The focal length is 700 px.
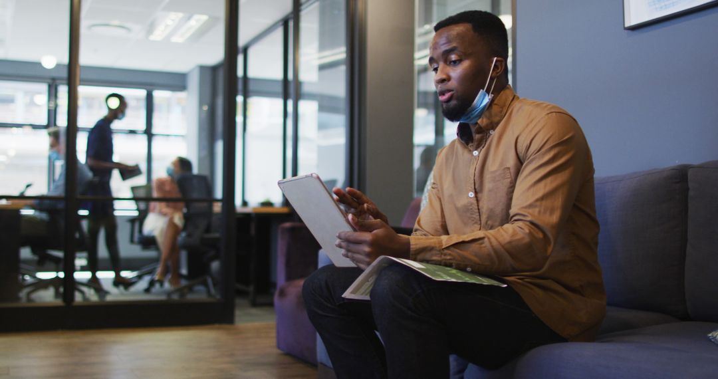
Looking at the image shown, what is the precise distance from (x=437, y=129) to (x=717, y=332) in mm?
3044

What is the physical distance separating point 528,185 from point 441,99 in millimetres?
409

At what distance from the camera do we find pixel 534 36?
309 centimetres

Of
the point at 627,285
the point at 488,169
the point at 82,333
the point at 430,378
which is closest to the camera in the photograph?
the point at 430,378

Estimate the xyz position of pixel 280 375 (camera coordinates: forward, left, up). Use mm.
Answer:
(2980, 336, -793)

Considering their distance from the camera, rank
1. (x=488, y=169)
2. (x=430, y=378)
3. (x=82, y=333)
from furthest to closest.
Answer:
(x=82, y=333), (x=488, y=169), (x=430, y=378)

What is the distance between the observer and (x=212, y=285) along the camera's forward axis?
181 inches

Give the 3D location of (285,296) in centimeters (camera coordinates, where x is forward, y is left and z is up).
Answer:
(338, 36, -52)

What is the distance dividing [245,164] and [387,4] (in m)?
2.87

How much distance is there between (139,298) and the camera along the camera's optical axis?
4.43m

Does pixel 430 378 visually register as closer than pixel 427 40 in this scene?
Yes

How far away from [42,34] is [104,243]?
51.4 inches

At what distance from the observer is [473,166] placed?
179 cm

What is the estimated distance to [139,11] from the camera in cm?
449

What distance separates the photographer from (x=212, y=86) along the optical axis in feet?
15.3

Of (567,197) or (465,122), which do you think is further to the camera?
(465,122)

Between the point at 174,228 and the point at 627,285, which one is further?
the point at 174,228

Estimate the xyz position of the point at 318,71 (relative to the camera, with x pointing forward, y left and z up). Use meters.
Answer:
(5.47, 0.32, 0.92)

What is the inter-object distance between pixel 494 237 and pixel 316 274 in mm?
565

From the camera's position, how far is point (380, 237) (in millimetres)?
1508

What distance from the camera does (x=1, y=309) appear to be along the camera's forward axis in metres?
4.06

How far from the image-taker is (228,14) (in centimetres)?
459

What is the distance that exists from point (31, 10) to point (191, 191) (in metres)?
1.44
